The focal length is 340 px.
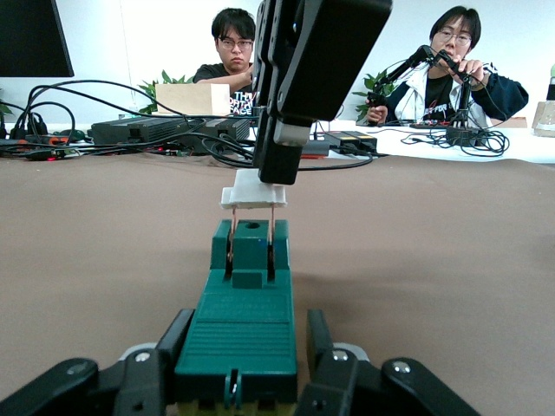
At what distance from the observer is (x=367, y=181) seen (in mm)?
474

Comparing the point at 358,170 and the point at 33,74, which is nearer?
the point at 358,170

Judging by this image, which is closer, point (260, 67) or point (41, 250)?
point (260, 67)

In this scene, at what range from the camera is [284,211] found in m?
0.36

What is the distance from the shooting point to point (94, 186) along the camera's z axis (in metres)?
0.44

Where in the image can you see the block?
(247, 299)

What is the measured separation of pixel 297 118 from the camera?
174 millimetres

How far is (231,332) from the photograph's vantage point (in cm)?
13.4

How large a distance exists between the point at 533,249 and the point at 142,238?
0.33 meters

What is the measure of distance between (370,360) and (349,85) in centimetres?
13.1

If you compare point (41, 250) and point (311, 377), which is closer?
point (311, 377)

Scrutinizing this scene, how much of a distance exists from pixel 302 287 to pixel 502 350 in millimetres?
113

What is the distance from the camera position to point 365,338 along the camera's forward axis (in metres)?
0.18

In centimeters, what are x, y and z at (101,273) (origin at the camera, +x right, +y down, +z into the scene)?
(-12.7, 4.4, 23.6)

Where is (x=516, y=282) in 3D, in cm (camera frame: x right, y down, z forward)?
(16.1, 4.8, 22.7)

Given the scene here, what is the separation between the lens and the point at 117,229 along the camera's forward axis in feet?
1.02

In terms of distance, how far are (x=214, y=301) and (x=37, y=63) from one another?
0.83 meters

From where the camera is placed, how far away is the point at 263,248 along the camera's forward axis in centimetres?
17.7
